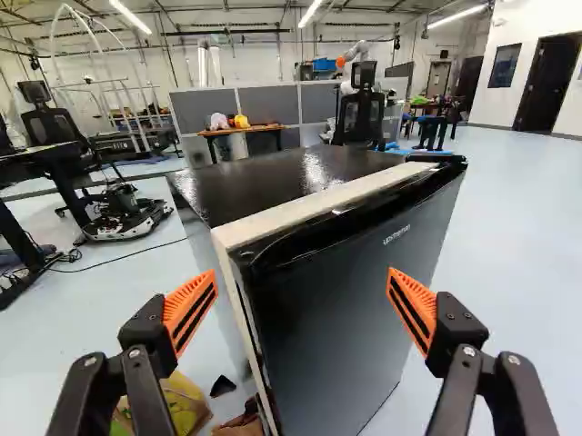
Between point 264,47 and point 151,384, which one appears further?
point 264,47

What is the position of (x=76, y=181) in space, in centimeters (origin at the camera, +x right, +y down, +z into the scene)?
(-192.1, -39.2, 181.7)

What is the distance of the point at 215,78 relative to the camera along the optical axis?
8.872 ft

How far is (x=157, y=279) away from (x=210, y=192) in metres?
1.315

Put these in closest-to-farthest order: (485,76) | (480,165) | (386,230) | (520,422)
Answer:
(520,422) → (386,230) → (480,165) → (485,76)

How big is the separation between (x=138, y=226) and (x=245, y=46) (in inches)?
227.98

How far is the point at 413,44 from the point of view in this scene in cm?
637.2

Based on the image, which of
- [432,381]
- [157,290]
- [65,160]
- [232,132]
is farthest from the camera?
[232,132]

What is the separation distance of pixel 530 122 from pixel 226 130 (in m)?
6.724

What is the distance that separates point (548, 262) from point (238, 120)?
2872 mm

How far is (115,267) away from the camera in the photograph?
146.9 cm

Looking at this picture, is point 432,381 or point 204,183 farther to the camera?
point 432,381

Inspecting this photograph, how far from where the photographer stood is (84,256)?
1.599 meters

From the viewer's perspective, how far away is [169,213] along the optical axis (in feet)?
7.143

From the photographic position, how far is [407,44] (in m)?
6.334

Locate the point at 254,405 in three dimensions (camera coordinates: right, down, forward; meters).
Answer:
(-0.100, 0.385, 0.461)

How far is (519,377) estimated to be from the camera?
3.54 inches

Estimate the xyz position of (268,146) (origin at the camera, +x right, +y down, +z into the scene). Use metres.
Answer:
(-0.438, -1.107, 2.993)

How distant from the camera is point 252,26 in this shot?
5.166 meters

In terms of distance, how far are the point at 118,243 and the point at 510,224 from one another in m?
3.097

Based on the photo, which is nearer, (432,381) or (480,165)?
(432,381)

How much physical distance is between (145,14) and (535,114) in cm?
883.6

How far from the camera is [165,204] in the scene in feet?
7.047
